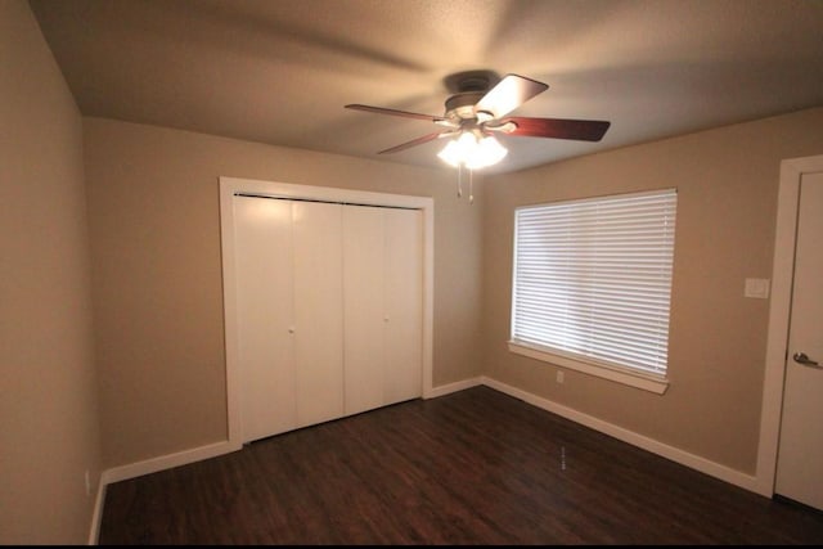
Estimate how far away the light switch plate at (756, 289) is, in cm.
220.7
